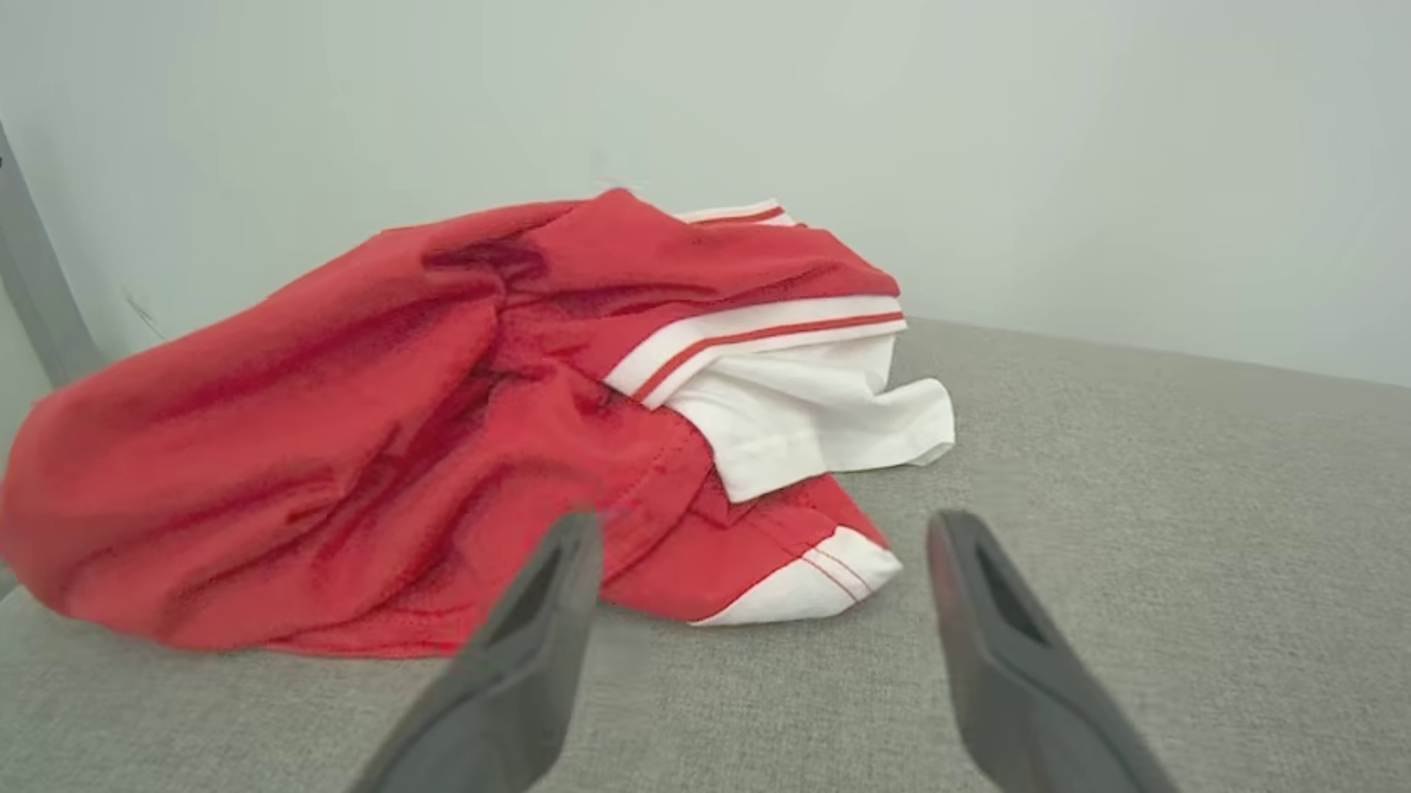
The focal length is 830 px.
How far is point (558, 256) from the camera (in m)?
0.243
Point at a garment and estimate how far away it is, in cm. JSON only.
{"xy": [403, 421], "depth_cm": 22.4}
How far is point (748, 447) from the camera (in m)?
0.262
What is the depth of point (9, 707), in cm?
23.1
